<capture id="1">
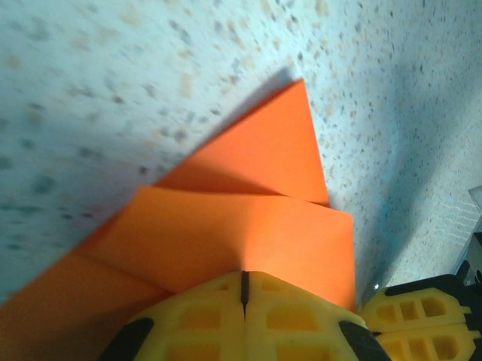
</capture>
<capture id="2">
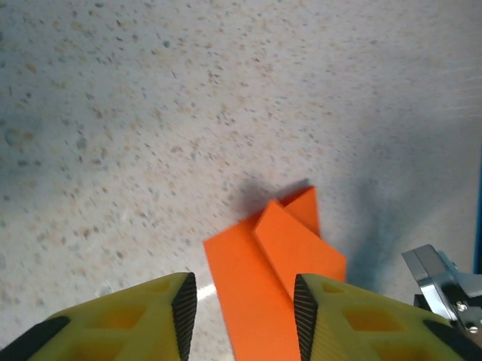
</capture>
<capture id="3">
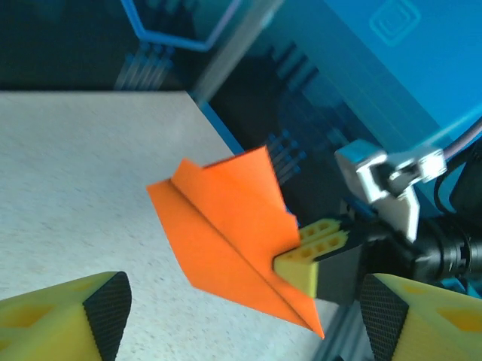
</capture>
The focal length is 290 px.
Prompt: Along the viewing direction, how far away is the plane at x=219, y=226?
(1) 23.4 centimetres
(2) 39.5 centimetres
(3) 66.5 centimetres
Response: (1) 23.4 centimetres

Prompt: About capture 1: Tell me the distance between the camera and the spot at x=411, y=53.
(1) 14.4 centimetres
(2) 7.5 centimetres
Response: (1) 14.4 centimetres

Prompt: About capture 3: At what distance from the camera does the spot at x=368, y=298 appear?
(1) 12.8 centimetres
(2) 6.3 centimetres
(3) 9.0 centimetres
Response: (3) 9.0 centimetres

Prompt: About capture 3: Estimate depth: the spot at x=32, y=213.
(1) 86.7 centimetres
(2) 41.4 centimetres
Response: (2) 41.4 centimetres

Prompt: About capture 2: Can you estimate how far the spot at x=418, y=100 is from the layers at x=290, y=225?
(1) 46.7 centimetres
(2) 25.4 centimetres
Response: (2) 25.4 centimetres

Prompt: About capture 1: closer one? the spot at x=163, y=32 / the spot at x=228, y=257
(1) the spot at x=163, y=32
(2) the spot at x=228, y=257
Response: (1) the spot at x=163, y=32

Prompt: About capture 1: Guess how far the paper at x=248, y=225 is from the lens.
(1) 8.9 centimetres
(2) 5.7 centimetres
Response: (1) 8.9 centimetres

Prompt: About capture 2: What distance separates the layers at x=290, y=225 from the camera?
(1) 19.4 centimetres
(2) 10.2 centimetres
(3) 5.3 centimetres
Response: (1) 19.4 centimetres

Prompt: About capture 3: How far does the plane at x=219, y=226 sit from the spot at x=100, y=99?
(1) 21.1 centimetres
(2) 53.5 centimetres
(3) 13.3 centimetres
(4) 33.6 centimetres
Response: (2) 53.5 centimetres

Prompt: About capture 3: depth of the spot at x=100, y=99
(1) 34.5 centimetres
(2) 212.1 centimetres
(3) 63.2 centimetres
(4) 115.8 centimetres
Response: (3) 63.2 centimetres

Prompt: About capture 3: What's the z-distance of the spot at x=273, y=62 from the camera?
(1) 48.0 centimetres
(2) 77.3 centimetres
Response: (2) 77.3 centimetres

